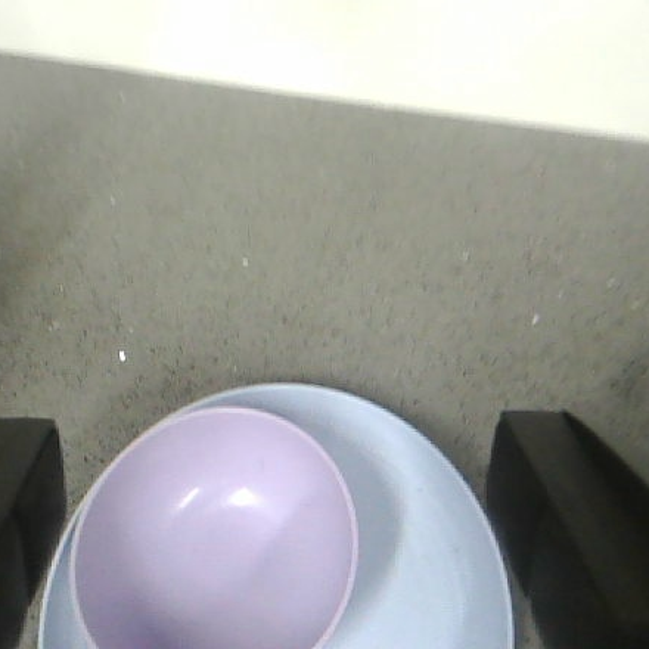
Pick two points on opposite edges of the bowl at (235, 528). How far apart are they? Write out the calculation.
Real size ~ 13.2 cm
Endpoints: (77, 528), (356, 528)
Apparent size = 356 - 77 = 279 px
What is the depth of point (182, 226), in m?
0.55
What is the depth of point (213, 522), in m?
0.39
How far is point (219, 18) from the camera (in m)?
0.60
